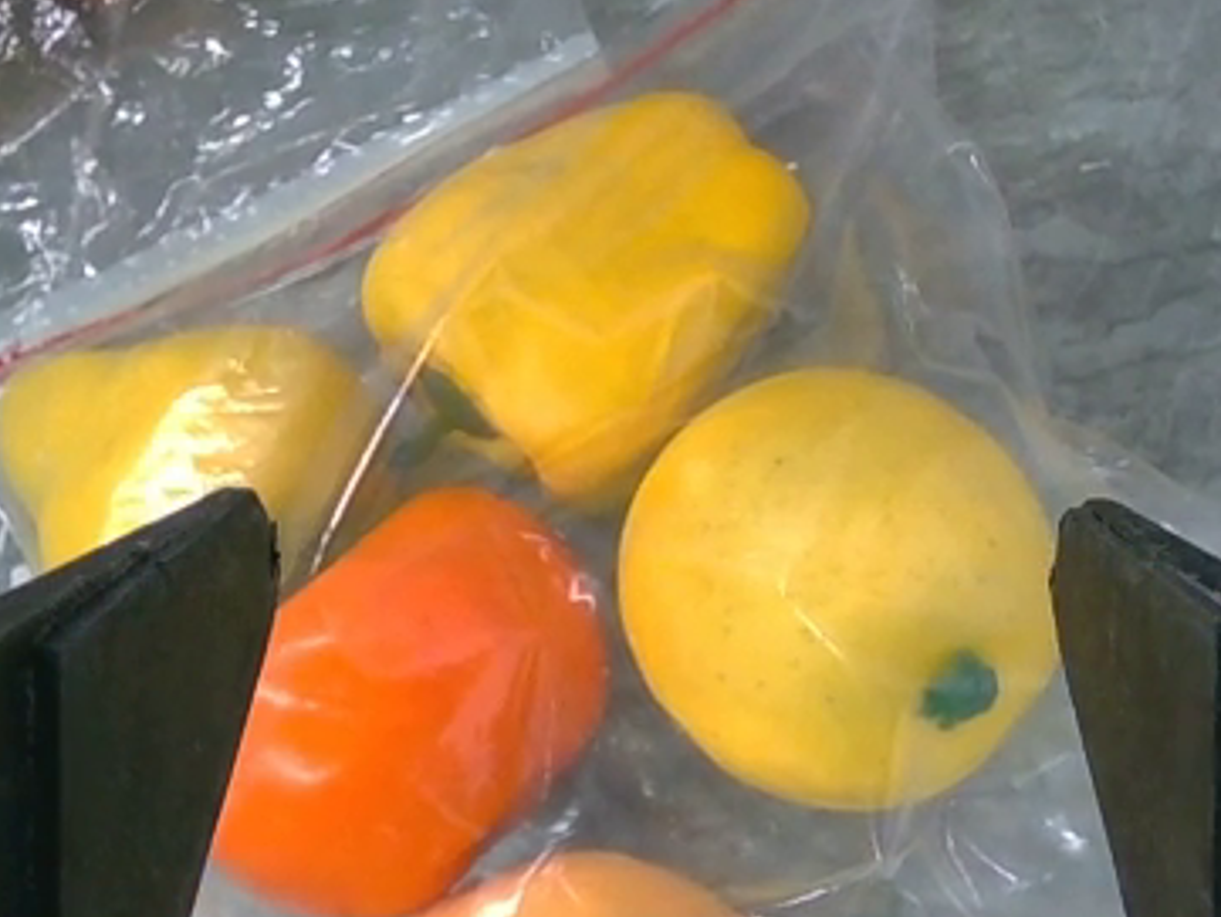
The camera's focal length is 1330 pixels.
Teleop here, how wide is the yellow fruit located at (840, 549) so I can set the jaws? In centimeters, please. Digits only. 8
